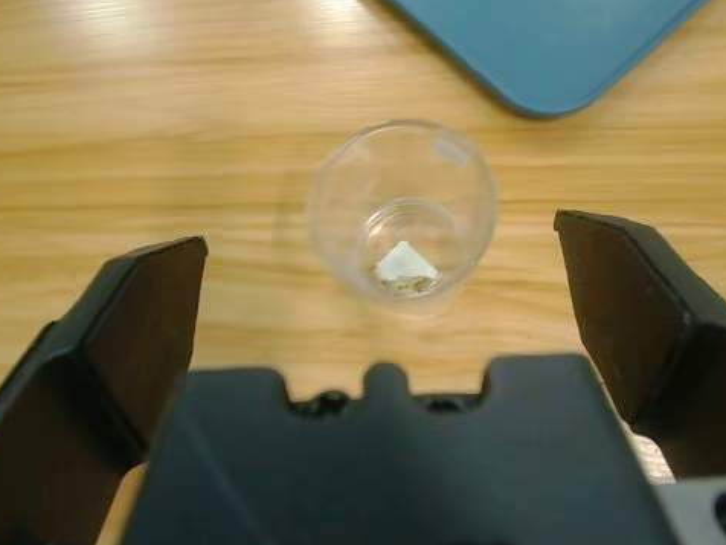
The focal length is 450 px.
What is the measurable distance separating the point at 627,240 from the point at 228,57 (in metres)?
0.286

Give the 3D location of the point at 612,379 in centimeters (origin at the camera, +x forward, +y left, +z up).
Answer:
(9.4, -5.3, -2.3)

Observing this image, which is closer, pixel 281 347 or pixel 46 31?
pixel 281 347

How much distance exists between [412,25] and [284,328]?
202mm

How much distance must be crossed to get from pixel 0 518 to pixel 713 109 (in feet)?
1.059

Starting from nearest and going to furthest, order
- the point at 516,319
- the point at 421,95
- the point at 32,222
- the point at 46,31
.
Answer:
1. the point at 516,319
2. the point at 421,95
3. the point at 32,222
4. the point at 46,31

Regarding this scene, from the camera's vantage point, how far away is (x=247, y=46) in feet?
0.977

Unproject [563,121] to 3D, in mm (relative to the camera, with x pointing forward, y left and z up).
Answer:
(252, -113, 85)

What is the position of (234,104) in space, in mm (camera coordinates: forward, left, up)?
(290, 82, 106)

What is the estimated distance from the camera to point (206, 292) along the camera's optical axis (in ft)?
0.875

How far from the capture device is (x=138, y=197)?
287 millimetres

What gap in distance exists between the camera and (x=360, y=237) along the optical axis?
25.4 centimetres

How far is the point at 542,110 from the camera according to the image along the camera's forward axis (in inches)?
9.59

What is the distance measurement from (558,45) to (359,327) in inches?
7.88

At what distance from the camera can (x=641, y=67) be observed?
25.1 cm

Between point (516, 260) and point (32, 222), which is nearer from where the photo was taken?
point (516, 260)

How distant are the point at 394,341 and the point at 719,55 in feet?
0.796

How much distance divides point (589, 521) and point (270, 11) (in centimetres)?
33.5

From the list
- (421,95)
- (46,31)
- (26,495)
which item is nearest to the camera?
(26,495)

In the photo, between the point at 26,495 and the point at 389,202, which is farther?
the point at 389,202

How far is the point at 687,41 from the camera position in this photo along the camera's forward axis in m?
0.249

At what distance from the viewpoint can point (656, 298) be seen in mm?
80

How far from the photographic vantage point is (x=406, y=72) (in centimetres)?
27.5
